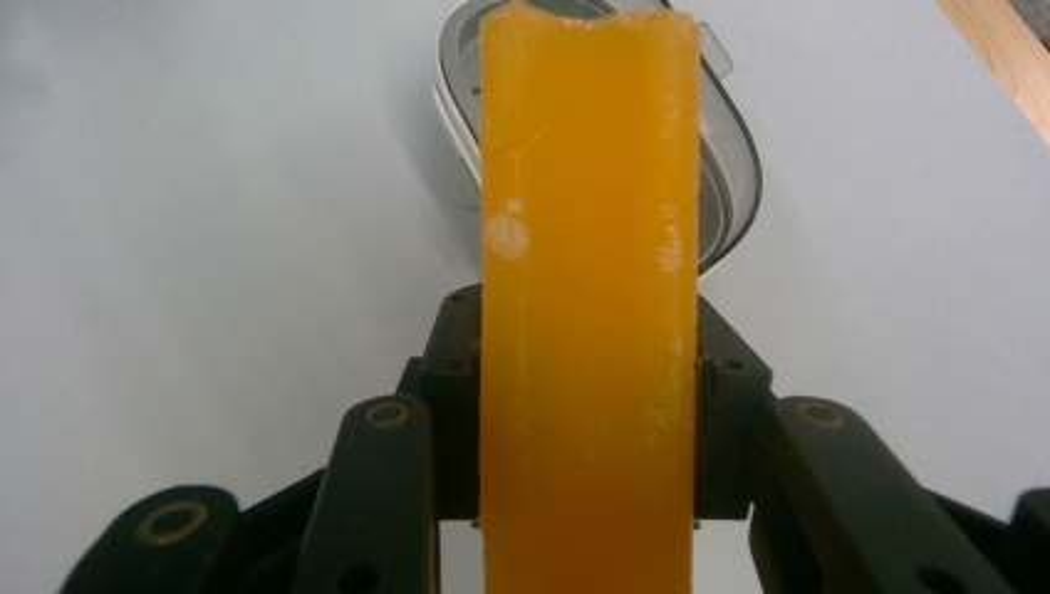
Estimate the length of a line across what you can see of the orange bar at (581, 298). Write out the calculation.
Actual size ≈ 3.0 cm
Opposite edges: (484, 298), (694, 298)
Size in the image = 694 - 484 = 210 px
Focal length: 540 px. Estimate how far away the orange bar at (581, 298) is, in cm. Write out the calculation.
Depth = focal length × actual size / size in the image = 540 × 3.0 / 210 = 7.7 cm
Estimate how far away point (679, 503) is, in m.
0.076
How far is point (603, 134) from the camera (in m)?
0.073
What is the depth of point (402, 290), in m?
0.220
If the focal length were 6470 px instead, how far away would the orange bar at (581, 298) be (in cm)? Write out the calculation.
Depth = focal length × actual size / size in the image = 6470 × 3.0 / 210 = 92.4 cm
